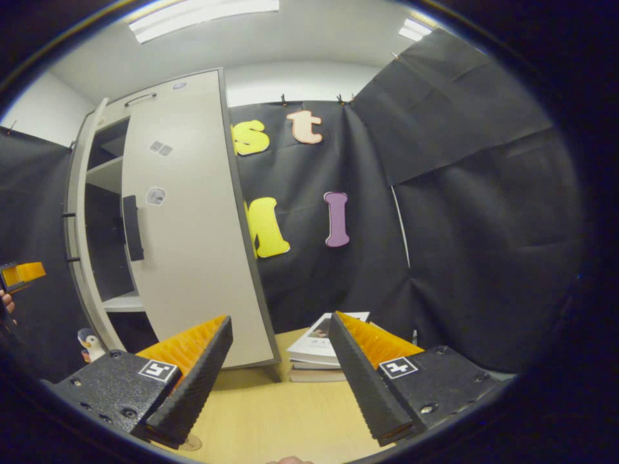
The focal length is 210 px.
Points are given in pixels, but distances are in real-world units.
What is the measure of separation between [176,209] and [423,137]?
3.061 ft

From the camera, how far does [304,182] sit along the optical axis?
36.08 inches

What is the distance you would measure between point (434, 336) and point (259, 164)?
1.28 metres

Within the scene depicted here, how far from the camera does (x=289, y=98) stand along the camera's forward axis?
105.0 centimetres

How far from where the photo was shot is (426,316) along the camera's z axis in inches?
33.68

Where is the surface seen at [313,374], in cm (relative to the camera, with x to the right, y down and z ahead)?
(3.0, 41.1, 41.3)

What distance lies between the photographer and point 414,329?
0.94 m

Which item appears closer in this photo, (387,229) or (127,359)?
(127,359)

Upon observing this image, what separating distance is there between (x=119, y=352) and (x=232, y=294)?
1.033 feet

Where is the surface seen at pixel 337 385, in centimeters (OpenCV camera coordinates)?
(9.6, 44.2, 39.4)

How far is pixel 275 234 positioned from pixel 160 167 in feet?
1.93

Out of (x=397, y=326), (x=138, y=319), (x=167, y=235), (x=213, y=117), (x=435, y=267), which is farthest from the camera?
(x=397, y=326)

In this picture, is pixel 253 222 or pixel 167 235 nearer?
pixel 167 235

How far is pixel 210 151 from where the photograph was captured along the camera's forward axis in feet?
1.17

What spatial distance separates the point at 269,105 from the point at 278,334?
1402 mm

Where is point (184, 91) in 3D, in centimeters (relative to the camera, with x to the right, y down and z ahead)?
(-31.5, -45.1, 36.3)

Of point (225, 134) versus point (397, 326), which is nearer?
point (225, 134)

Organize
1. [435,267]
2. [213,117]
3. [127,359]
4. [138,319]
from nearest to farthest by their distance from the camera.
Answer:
[127,359] → [213,117] → [138,319] → [435,267]

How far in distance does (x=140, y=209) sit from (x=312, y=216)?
0.69 m

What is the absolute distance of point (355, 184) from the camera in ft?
3.16

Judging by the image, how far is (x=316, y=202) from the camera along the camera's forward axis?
2.998 ft

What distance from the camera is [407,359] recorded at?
71mm

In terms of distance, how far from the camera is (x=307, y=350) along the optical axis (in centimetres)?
43.9
